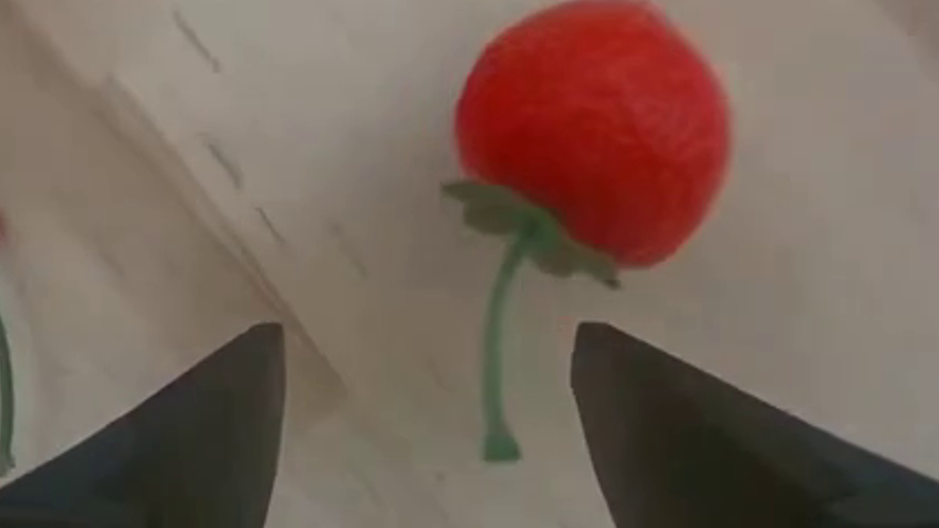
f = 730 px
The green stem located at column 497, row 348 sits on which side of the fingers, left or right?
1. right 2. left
1. right
